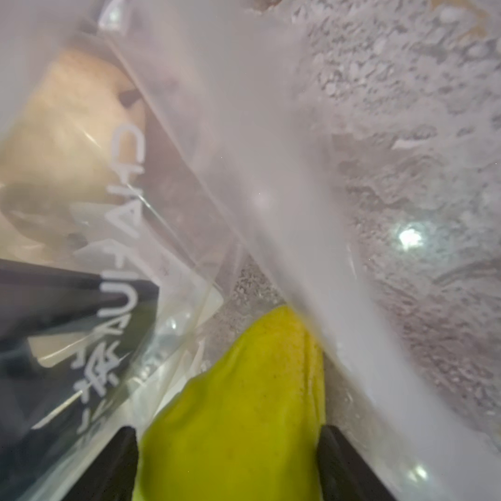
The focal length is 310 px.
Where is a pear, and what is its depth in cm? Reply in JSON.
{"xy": [237, 428], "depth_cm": 9.1}
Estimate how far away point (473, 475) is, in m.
0.097
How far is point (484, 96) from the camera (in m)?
0.080
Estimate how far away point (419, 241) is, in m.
0.094
